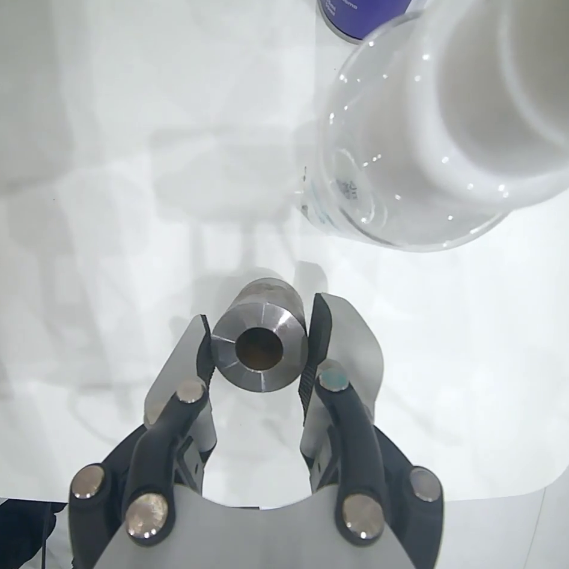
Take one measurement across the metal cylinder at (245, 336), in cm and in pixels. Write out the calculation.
Real span ≈ 3.1 cm
Endpoints: (212, 338), (306, 333)
Span in pixels = √((306 - 212)² + (338 - 333)²) = 94 px
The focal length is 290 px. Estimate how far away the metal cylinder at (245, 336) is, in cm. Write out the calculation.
Distance = focal length × real span / span in pixels = 290 × 3.1 / 94 = 9.6 cm
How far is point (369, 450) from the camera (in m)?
0.066
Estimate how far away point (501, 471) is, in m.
0.177
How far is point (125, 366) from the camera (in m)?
0.178
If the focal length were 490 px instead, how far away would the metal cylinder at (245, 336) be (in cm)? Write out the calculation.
Distance = focal length × real span / span in pixels = 490 × 3.1 / 94 = 16.2 cm
